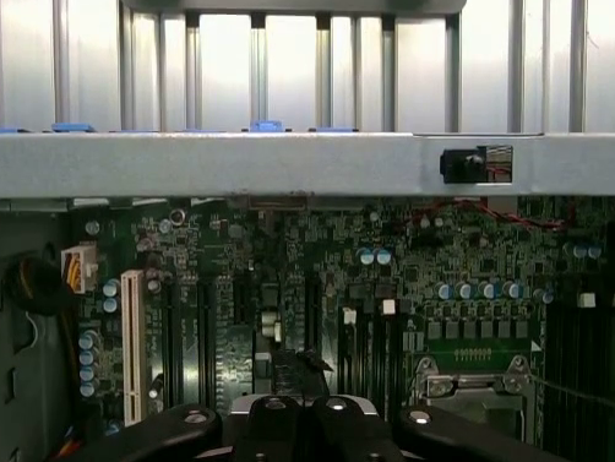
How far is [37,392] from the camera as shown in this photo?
0.24 metres

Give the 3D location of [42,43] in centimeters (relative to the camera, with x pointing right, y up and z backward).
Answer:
(-15.9, 11.3, -27.4)

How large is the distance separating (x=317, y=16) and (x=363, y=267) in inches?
6.12

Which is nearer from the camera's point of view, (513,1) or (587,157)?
(587,157)

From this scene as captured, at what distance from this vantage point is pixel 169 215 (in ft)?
0.89

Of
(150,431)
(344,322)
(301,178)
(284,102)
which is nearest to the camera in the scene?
(150,431)

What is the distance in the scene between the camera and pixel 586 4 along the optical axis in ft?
1.00

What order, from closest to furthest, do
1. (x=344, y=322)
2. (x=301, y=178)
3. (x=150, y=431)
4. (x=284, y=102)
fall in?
(x=150, y=431), (x=301, y=178), (x=344, y=322), (x=284, y=102)

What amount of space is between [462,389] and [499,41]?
0.699 ft

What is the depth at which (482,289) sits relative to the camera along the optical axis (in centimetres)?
29.0

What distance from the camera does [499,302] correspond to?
29.3cm

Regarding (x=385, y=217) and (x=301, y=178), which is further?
(x=385, y=217)

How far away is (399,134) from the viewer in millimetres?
129

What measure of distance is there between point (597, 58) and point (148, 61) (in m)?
0.28

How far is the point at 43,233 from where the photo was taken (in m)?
0.24

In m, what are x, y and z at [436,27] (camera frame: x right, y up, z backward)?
(0.079, 0.125, -0.298)

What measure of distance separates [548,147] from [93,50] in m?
0.26

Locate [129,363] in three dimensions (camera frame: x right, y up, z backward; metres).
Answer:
(-0.100, -0.074, -0.265)

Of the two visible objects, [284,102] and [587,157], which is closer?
[587,157]

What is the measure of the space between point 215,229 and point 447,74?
172 mm

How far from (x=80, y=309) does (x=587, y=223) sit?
301mm

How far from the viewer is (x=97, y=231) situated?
0.876ft

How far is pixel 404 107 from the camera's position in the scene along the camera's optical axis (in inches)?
11.79
